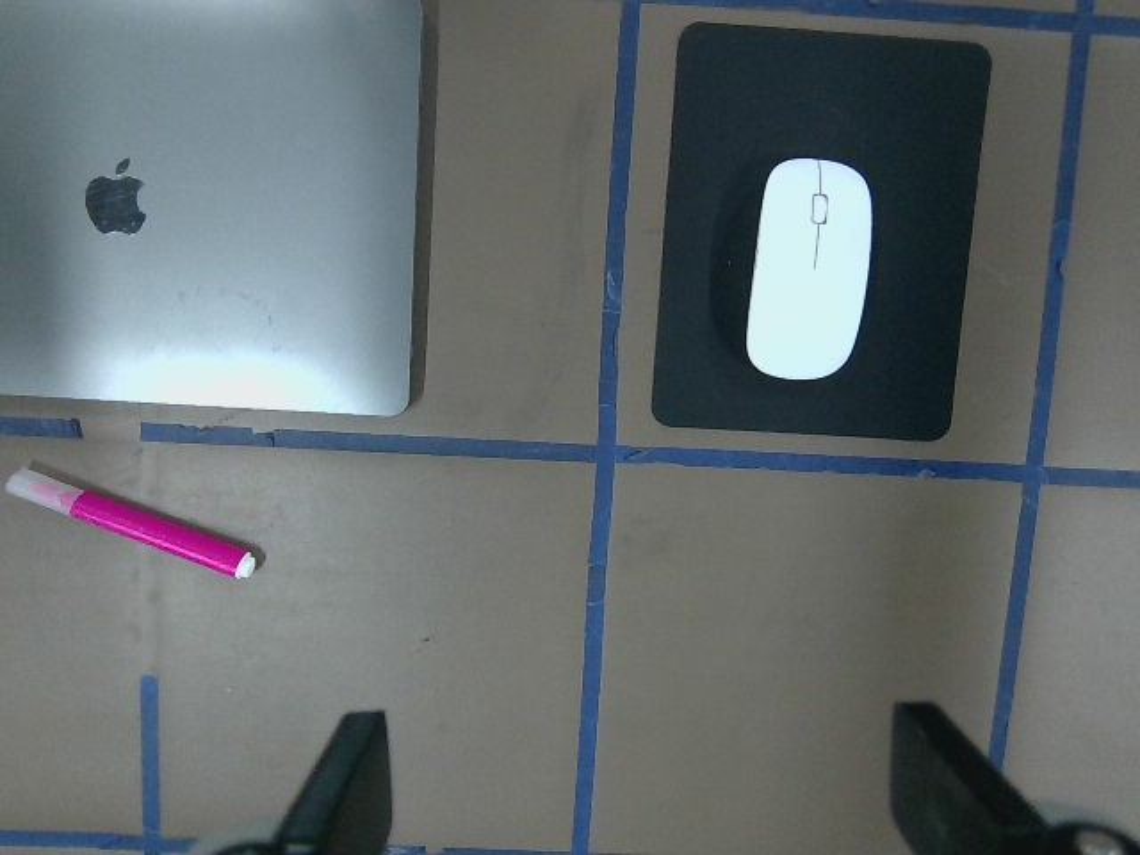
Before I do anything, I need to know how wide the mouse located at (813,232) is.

approximately 0.057 meters

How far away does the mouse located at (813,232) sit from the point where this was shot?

approximately 0.417 meters

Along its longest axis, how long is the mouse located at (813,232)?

approximately 0.111 meters

